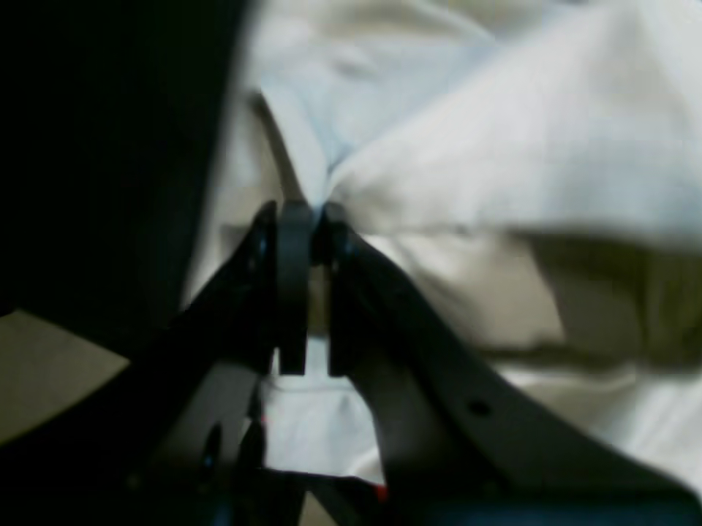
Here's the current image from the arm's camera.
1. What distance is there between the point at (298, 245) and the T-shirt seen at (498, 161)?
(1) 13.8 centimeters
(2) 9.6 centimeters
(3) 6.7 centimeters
2
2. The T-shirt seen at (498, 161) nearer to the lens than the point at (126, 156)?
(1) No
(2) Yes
2
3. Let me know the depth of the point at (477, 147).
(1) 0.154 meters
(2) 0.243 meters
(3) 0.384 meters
1
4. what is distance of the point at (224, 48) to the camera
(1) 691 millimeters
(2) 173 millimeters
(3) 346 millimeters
2
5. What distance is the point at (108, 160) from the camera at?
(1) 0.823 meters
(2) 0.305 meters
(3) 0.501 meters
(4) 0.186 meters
4
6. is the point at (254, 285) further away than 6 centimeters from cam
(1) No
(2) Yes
2
